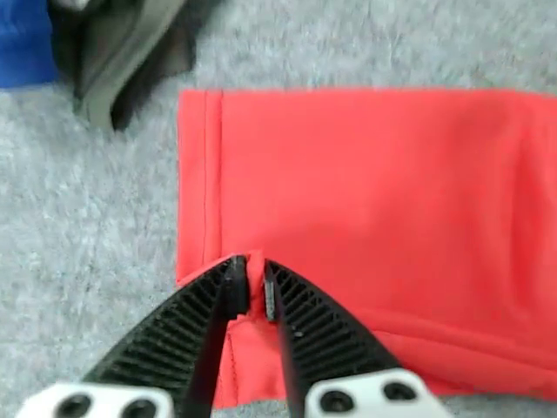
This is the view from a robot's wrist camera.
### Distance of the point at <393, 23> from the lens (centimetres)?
It's about 19.2 centimetres away.

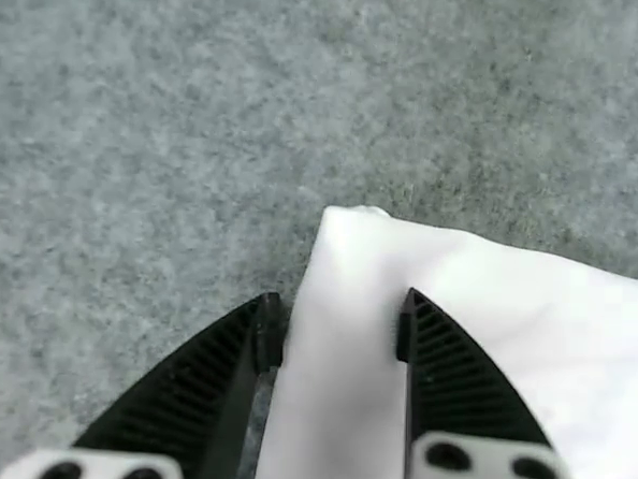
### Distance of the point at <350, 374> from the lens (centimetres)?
It's about 13.2 centimetres away.

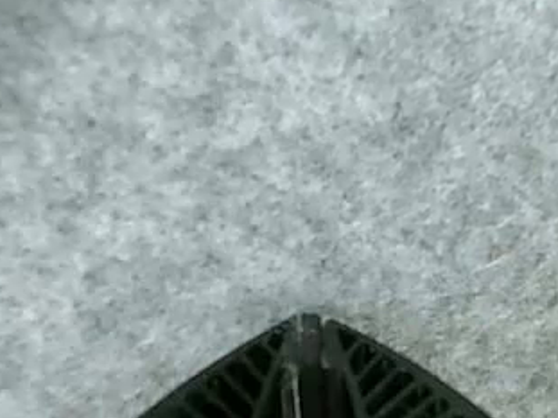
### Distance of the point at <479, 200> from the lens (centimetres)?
It's about 11.9 centimetres away.

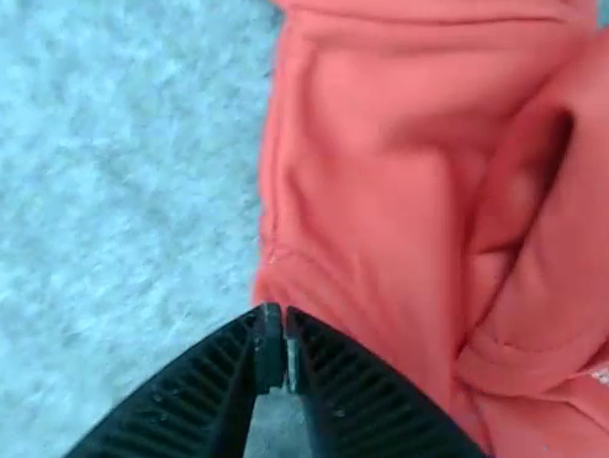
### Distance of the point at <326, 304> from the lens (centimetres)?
It's about 14.8 centimetres away.

